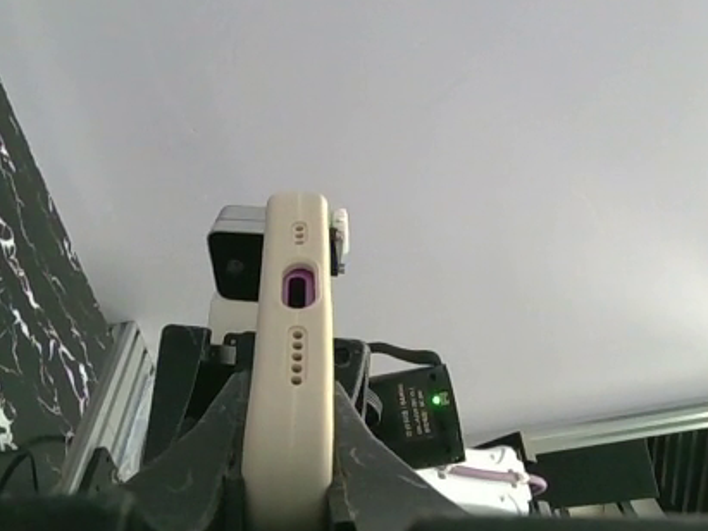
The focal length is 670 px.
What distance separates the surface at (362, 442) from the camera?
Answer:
Approximately 10 centimetres.
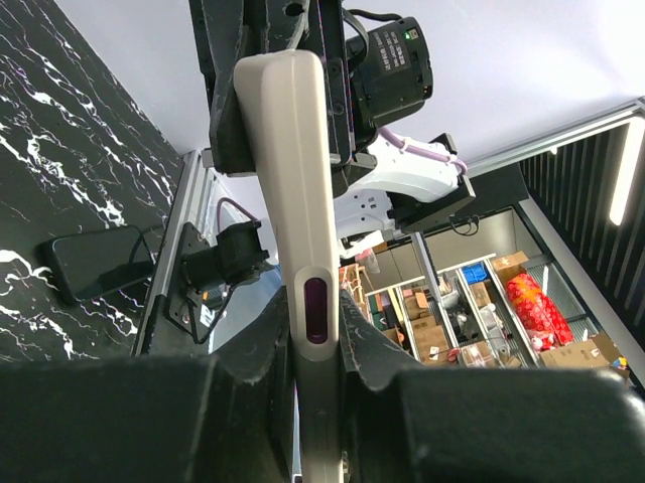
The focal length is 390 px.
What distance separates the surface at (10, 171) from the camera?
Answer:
Approximately 39 centimetres.
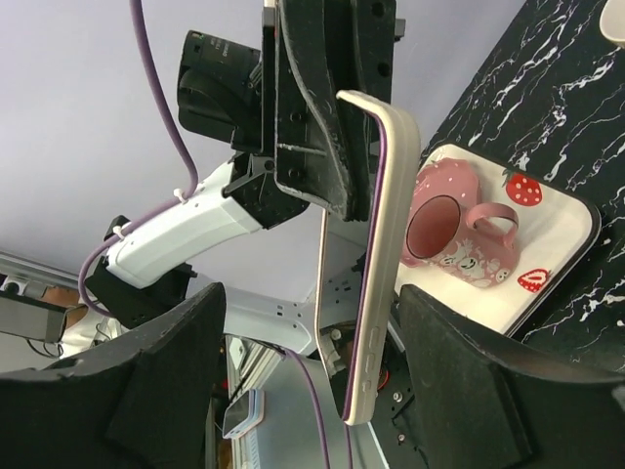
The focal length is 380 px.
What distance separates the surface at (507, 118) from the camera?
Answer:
Approximately 60 centimetres.
